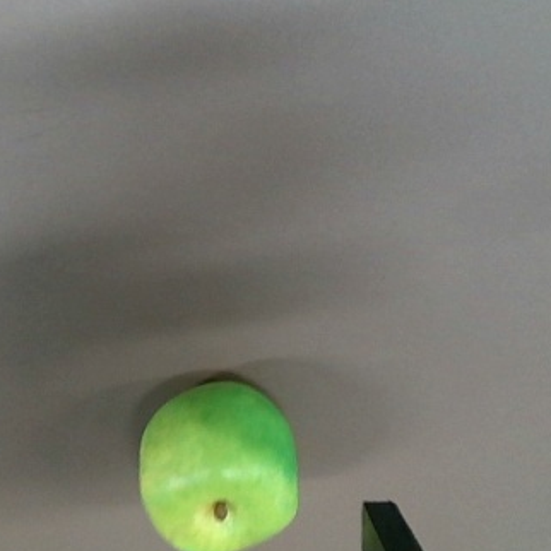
The green apple near x=216, y=452: nearer than 8 cm to the end effector's fingertips?
nope
